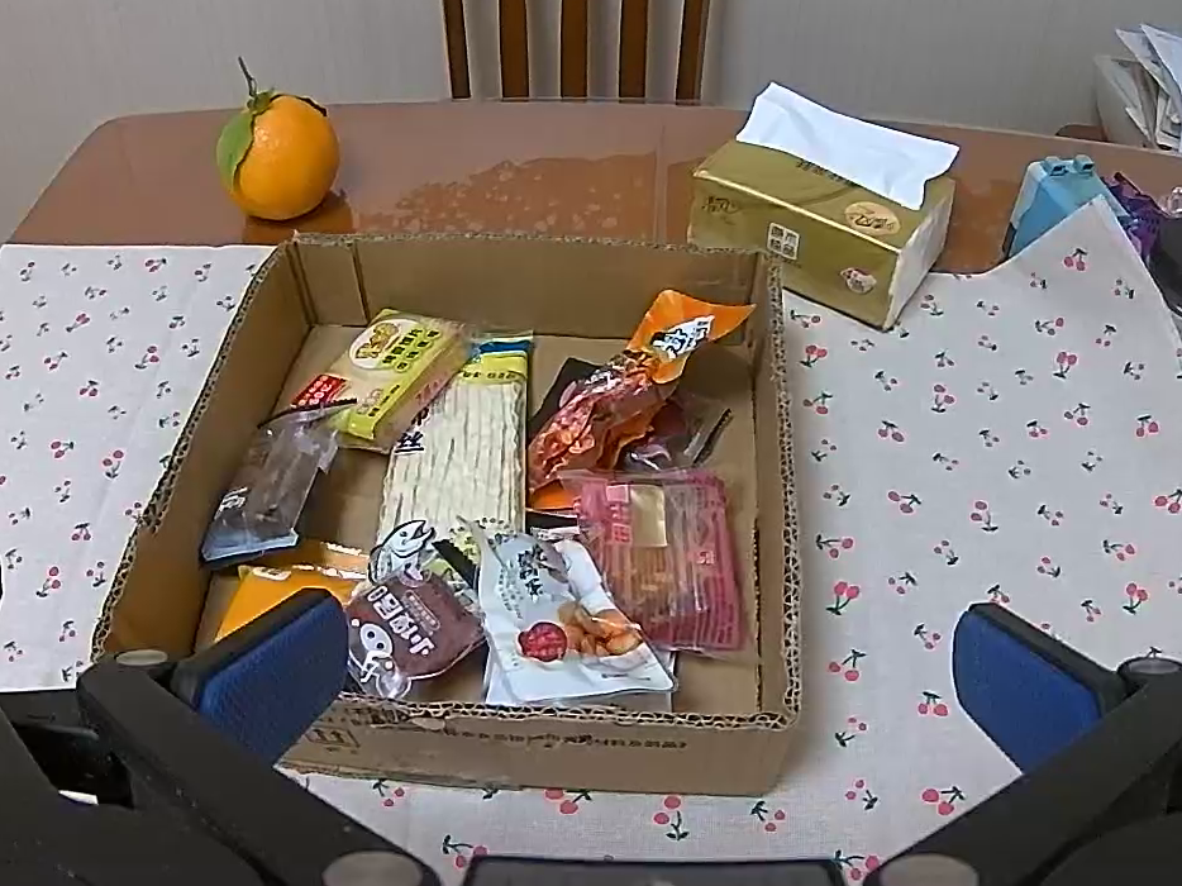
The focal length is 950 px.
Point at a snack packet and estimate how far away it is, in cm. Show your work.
Pixel: (662, 557)
Opposite edges: (644, 475), (668, 649)
Span in the image = √((668 − 644)² + (649 − 475)²) = 176 px
Physical span ≈ 7.2 cm
Distance = focal length × physical span ÷ span in the image = 950 × 7.2 ÷ 176 = 38.9 cm
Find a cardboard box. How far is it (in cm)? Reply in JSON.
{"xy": [485, 728], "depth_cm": 29.3}
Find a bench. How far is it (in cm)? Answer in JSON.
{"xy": [561, 177], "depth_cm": 62.7}
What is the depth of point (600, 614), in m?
0.34
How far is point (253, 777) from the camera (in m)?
0.07
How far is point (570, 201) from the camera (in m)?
0.61
